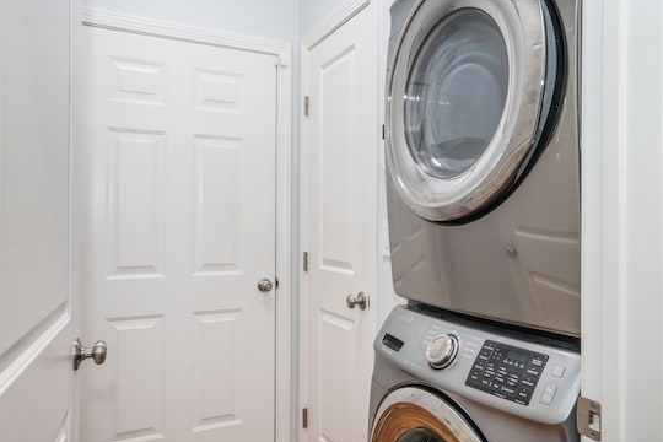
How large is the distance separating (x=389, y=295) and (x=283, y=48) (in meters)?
1.43

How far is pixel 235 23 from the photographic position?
2.28 metres

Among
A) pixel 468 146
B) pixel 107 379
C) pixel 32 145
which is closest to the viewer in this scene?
pixel 32 145

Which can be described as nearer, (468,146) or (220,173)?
(468,146)

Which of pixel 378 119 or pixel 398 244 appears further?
pixel 378 119

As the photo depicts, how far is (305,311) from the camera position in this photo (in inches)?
89.9

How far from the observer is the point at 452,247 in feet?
3.39

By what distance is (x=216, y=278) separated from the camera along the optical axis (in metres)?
2.24

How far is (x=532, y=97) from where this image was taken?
31.7 inches

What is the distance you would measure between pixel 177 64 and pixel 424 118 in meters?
1.46

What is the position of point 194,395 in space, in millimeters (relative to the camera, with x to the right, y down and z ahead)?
(-636, 816, 2199)

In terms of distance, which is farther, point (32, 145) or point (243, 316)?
point (243, 316)

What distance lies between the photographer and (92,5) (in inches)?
79.6

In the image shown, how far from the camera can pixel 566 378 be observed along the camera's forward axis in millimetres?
747

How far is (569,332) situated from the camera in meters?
0.78

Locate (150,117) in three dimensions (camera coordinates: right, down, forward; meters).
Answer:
(-0.81, -0.46, 2.12)

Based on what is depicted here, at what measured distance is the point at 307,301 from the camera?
7.42ft

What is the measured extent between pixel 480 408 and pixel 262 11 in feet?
6.94

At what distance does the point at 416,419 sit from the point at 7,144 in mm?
901

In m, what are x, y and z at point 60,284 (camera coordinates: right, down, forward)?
(-0.50, 0.12, 0.88)

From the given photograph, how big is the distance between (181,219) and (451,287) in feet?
4.91

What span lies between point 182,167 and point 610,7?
1.88 m

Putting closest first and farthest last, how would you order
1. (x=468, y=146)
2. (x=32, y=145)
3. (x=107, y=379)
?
1. (x=32, y=145)
2. (x=468, y=146)
3. (x=107, y=379)
